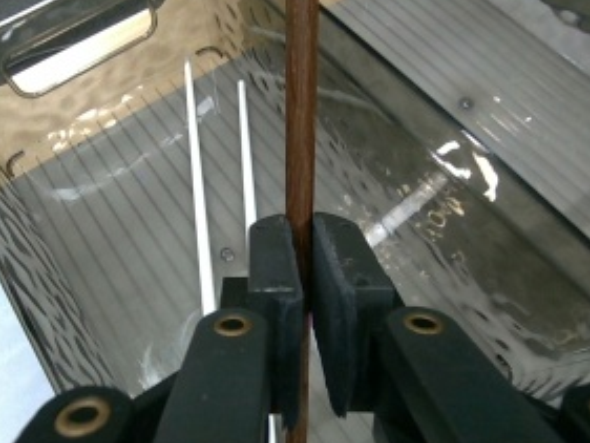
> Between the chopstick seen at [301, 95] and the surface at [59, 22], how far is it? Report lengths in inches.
7.4 in
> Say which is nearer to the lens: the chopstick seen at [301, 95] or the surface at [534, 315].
the chopstick seen at [301, 95]
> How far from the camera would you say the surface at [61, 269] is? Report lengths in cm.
22.5 cm
